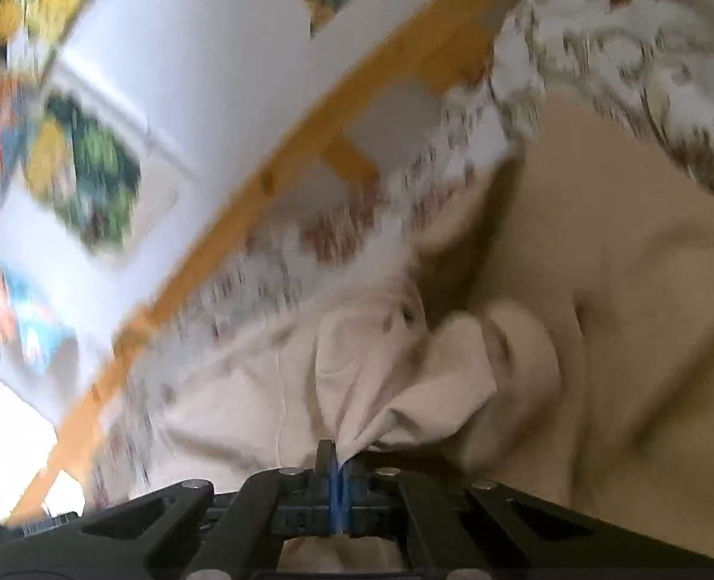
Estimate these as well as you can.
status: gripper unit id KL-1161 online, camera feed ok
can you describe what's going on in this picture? a black gripper is closed on or right up against a crumpled piece of beige cloth, which lies on a patterned floral fabric. behind it there's a wooden rail and a pale wall with colorful pictures on it. the view is tilted and a bit blurry.
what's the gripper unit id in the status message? it's KL-1161
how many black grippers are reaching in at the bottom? there's one black gripper at the bottom.
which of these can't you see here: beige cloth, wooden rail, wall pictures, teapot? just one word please teapot
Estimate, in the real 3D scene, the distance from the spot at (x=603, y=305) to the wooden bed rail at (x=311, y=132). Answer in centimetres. about 52.2 centimetres
